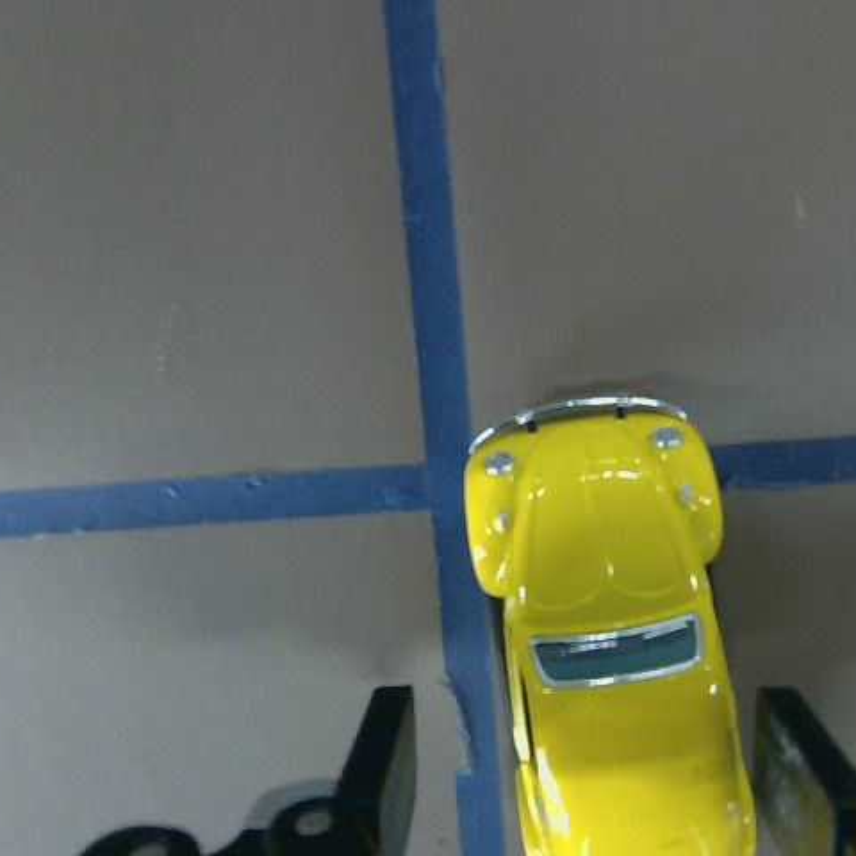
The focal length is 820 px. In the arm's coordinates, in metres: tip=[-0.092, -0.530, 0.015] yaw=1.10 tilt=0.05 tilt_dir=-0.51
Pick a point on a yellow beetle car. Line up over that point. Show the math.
Yellow beetle car: pixel (600, 589)
Going straight down, the gripper lands at: (582, 727)
Offset right in the image ≈ 0.002 m
Offset up in the image ≈ 0.034 m
Image right, in the arm's axes = (cos(yaw), sin(yaw)) = (cos(1.10), sin(1.10)) = (0.454, 0.891)
Image up, in the arm's axes = (-sin(yaw), cos(yaw)) = (-0.891, 0.454)
Move = offset right × image right + offset up × image up = 0.002 × (0.454, 0.891) + 0.034 × (-0.891, 0.454) = (-0.029, 0.017) m
New position = tip + move = (-0.092, -0.530) + (-0.029, 0.017) = (-0.121, -0.513) m
Distance to move = √((-0.029)² + 0.017²) = 0.034 m
Lined up before the move (within 0.02 m)? 0.034 ≥ 0.02, so no
